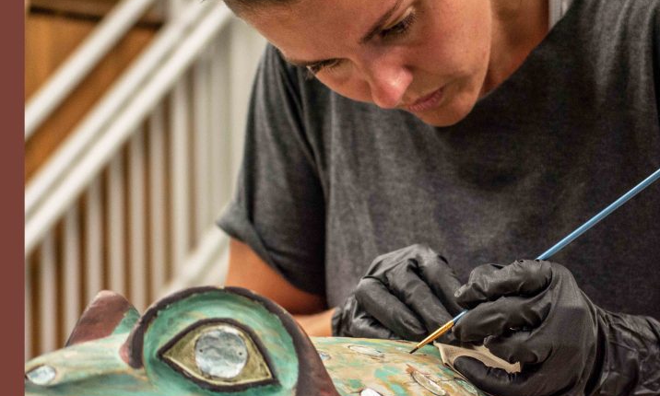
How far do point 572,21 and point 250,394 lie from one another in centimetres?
65

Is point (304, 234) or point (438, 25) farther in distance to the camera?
point (304, 234)

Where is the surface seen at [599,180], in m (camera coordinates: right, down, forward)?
(0.34, -0.02, 1.16)

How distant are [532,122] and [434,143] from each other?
0.14 m

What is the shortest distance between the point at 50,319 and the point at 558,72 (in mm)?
726

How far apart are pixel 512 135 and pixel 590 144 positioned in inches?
3.9

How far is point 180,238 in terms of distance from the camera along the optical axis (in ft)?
4.35

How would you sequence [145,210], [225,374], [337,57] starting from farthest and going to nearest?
[145,210], [337,57], [225,374]

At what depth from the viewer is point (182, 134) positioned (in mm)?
1317

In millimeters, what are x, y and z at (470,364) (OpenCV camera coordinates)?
(159, 188, 1053)

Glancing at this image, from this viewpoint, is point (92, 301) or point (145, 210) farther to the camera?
point (145, 210)

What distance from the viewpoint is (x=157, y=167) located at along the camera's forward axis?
1.30 meters

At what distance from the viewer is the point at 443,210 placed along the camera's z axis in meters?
1.24

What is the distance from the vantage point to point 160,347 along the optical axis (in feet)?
2.93

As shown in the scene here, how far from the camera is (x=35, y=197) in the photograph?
1.23m

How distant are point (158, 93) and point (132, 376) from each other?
53 centimetres

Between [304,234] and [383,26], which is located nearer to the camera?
[383,26]

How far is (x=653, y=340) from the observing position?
1.08m

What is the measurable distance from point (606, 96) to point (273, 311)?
548 millimetres

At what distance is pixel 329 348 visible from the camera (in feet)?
3.40

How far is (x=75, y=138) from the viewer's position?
1.27 meters

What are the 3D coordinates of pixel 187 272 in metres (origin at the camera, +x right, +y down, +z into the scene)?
(-0.20, 0.10, 1.33)

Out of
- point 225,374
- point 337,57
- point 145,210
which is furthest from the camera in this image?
point 145,210
